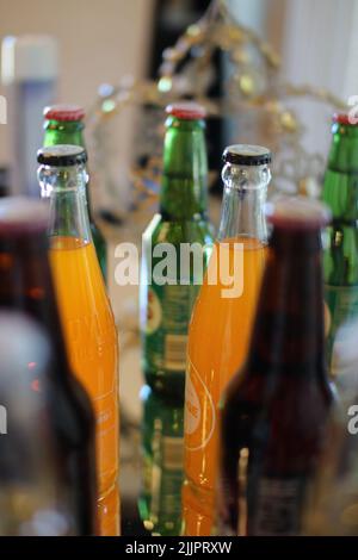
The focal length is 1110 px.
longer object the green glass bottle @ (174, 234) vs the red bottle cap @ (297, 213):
the green glass bottle
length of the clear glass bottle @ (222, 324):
0.238 m
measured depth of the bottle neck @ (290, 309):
0.524 m
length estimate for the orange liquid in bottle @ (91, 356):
0.183 m
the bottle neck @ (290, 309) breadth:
0.031 m
